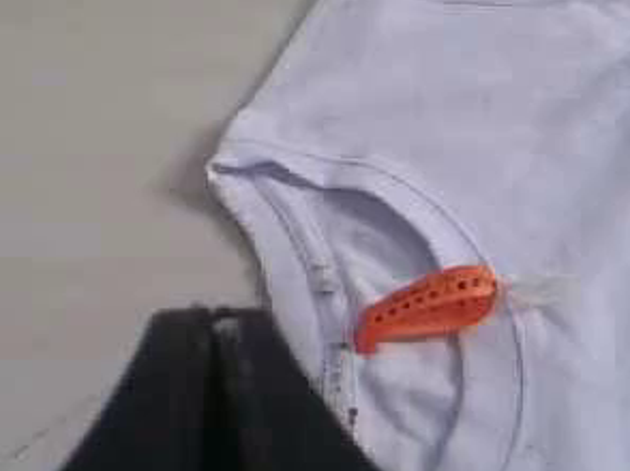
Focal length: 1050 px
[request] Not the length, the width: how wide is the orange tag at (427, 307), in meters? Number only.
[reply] 0.019
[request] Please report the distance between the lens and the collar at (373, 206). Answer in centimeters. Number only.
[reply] 40.7
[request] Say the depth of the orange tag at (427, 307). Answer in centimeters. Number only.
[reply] 34.5
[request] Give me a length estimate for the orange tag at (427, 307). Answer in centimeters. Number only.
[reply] 5.2
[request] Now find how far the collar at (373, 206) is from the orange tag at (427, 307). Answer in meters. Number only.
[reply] 0.068
